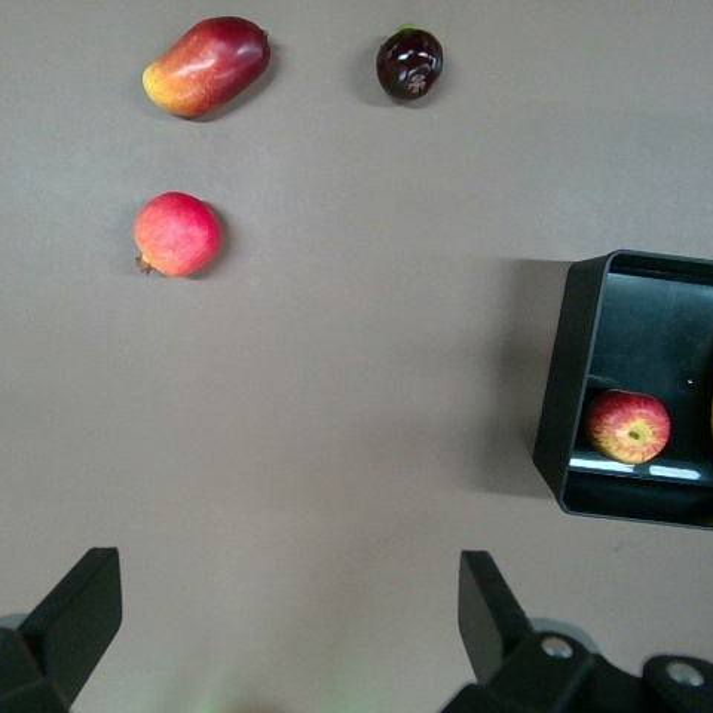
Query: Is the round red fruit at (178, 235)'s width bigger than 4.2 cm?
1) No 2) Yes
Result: 2
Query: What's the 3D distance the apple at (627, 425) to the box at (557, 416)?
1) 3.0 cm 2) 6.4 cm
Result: 2
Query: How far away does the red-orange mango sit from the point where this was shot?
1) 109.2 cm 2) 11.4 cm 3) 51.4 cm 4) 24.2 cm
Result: 3
